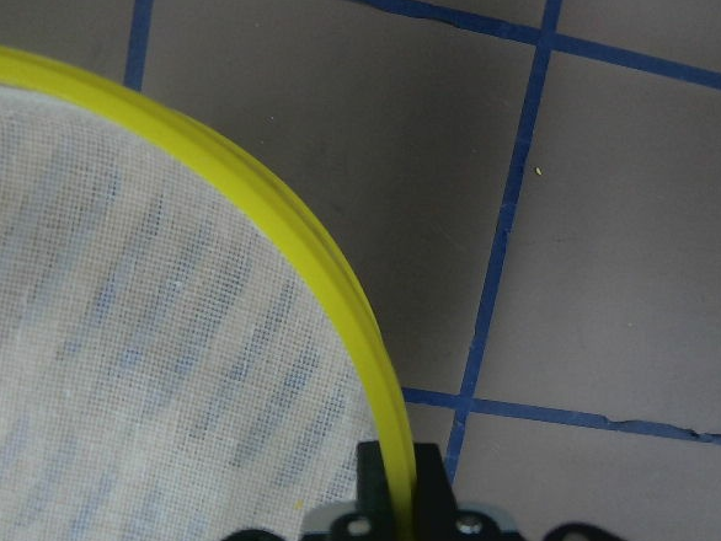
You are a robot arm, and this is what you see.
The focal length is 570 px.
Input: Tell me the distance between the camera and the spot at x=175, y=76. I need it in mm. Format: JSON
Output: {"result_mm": 331}
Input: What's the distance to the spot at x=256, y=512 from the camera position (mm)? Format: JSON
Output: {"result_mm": 168}
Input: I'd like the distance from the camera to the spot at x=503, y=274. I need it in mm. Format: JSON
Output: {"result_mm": 375}
